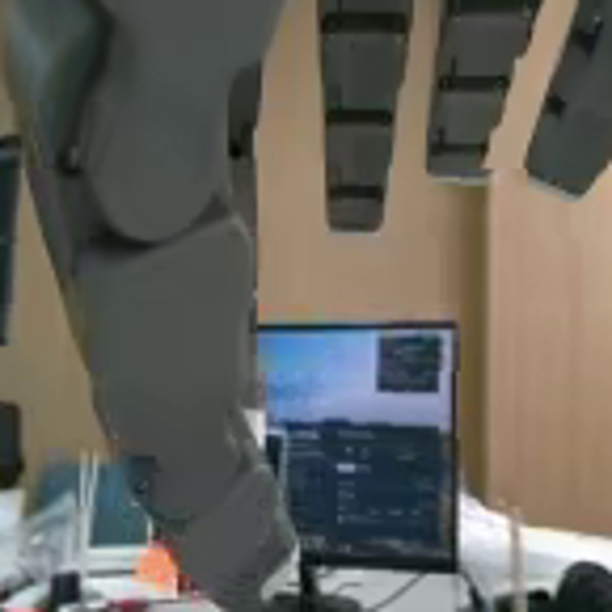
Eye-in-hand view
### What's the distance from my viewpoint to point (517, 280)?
From where the picture was taken, point (517, 280) is about 2.6 m away.

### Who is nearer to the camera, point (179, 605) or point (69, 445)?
Looking at point (179, 605) and point (69, 445), the camera sits closer to point (179, 605).

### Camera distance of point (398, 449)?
Looking through the camera, point (398, 449) is about 1.0 m away.

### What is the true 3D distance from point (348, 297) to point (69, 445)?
The distance from point (348, 297) to point (69, 445) is 1.5 m.

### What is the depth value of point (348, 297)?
By my estimate, point (348, 297) is 2.9 m from the camera.

